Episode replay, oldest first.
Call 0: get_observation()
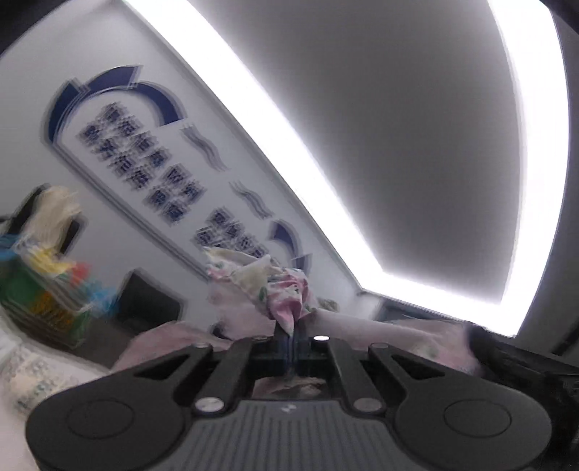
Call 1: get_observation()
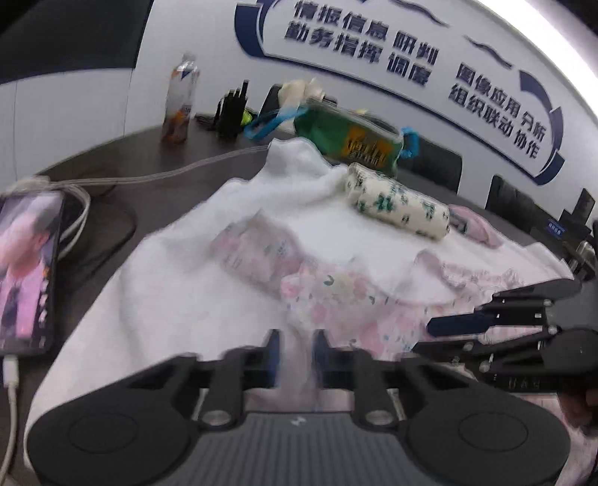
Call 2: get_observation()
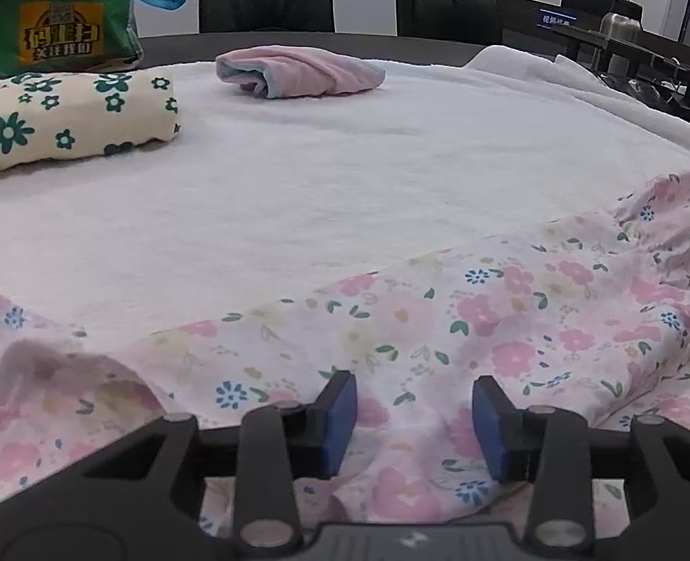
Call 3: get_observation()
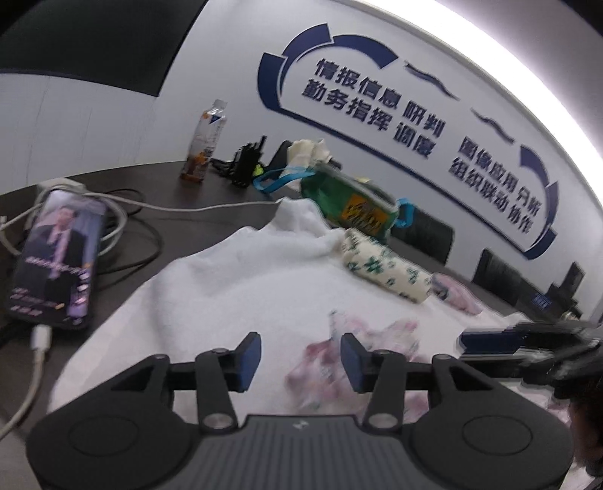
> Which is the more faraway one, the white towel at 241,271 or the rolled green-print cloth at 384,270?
rolled green-print cloth
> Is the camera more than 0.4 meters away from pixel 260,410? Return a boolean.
False
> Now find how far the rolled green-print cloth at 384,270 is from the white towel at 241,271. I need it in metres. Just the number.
0.27
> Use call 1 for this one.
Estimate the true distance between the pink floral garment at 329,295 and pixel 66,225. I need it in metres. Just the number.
0.23
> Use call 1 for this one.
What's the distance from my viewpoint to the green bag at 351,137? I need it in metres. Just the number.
0.64
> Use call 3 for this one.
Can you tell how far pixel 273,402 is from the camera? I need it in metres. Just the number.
0.18
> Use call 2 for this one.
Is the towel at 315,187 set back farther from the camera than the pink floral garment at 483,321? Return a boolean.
True
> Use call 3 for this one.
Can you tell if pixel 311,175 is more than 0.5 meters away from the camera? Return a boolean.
True
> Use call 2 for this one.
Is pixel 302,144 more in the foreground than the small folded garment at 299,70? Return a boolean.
True
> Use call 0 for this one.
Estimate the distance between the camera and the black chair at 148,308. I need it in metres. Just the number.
1.53
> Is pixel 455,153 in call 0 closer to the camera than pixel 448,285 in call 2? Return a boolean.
False
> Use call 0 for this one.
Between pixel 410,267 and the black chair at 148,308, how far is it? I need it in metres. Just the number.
3.42
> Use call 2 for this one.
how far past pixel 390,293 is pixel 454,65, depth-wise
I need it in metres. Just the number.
0.58
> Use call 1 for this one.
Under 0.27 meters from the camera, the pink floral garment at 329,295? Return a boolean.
True
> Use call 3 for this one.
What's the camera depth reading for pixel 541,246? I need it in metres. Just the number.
2.57
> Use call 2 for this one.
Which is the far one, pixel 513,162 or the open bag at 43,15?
open bag at 43,15
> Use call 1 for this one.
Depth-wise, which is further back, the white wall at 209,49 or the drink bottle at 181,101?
white wall
